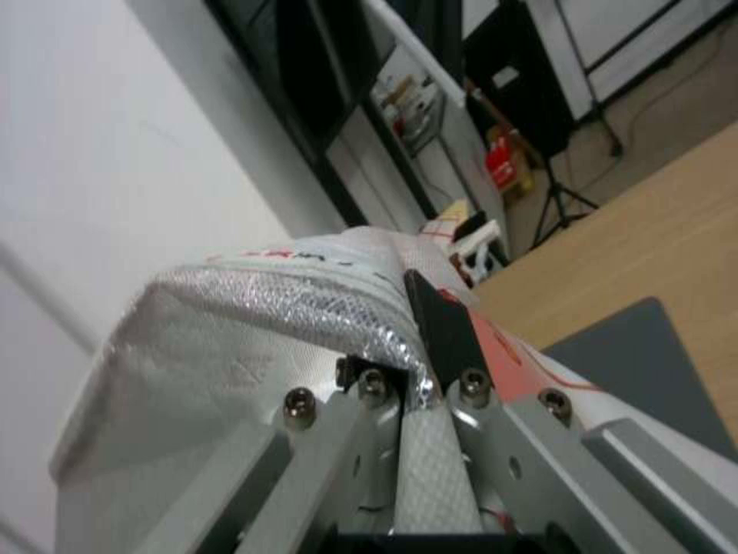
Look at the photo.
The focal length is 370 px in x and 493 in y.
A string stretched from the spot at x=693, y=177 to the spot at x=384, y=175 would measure 91.7 cm.
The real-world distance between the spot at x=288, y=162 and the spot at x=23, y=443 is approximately 100.0 cm.
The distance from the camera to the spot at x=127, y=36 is 81.2 cm.
